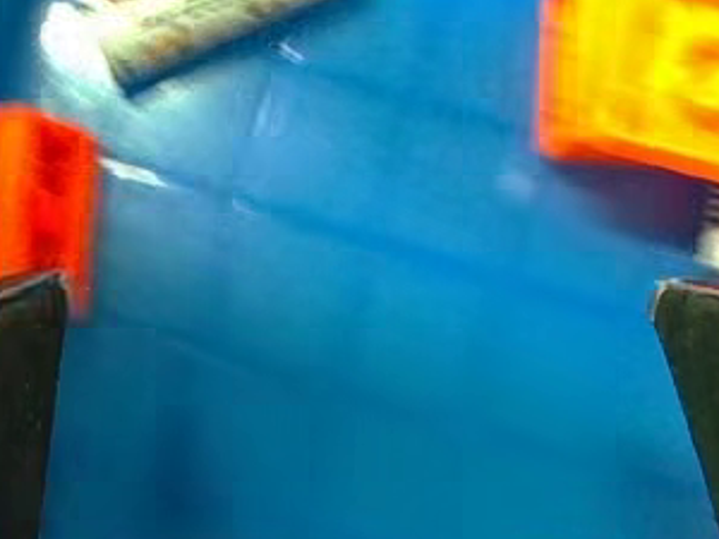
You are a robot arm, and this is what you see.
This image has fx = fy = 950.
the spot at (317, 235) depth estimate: 15.1 centimeters
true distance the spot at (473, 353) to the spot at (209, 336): 4.2 centimeters
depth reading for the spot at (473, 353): 15.1 centimeters
